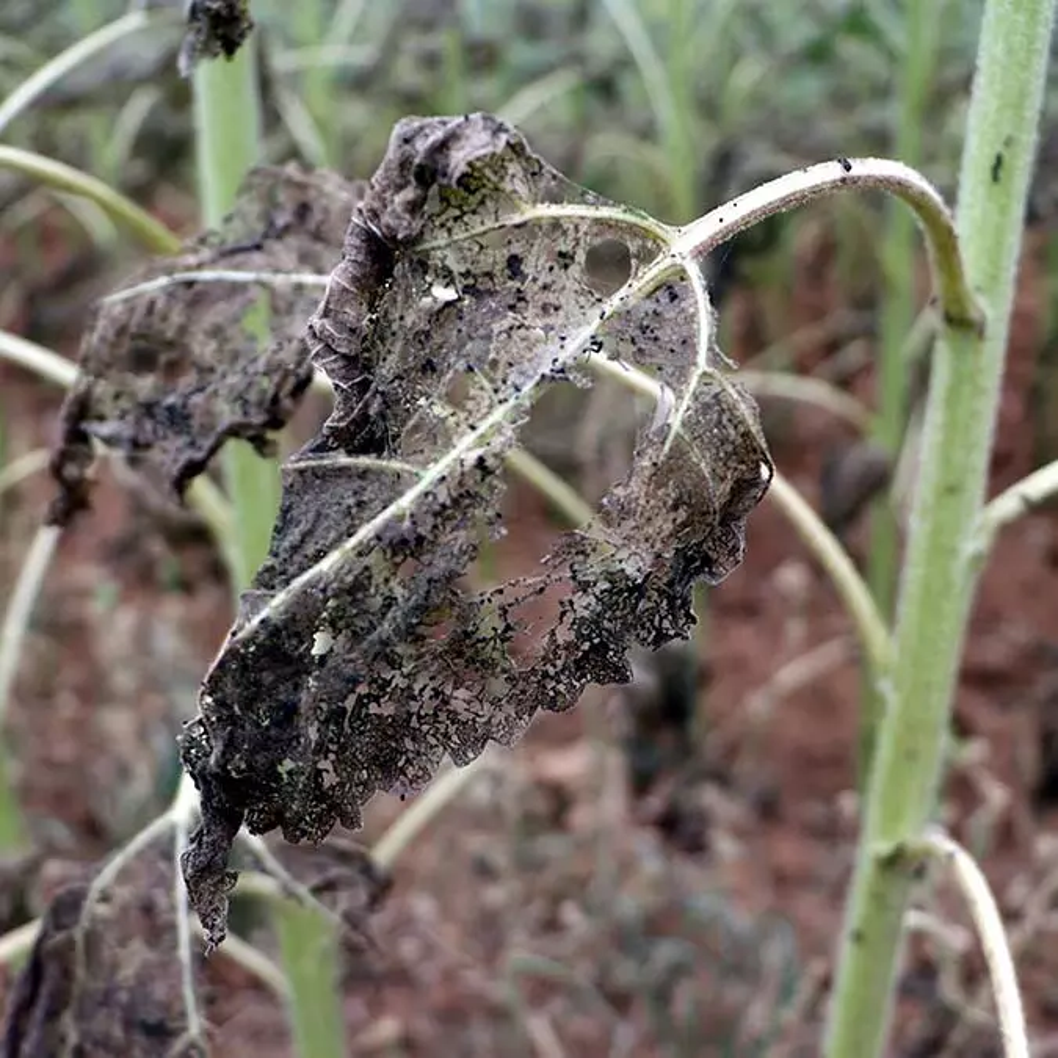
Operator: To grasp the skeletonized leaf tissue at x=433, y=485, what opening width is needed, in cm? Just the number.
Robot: 9.5
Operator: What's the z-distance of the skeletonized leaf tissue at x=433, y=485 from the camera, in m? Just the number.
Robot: 0.445
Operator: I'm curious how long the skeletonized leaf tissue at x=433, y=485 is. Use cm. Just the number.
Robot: 16.5
